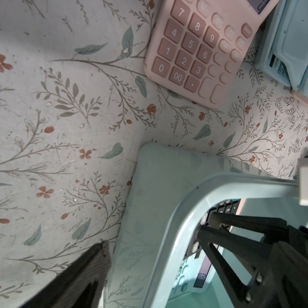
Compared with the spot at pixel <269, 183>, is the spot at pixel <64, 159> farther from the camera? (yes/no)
yes
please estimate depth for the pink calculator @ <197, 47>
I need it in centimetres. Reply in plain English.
The range from the camera to the pink calculator @ <197, 47> is 18.7cm.
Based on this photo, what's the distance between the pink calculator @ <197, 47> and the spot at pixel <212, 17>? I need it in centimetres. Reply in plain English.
Measured in 3D, the distance from the pink calculator @ <197, 47> to the spot at pixel <212, 17> is 3.1cm.
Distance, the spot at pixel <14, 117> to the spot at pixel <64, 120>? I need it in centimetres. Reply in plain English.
Between the spot at pixel <14, 117> and the spot at pixel <64, 120>, the distance is 3.6cm.
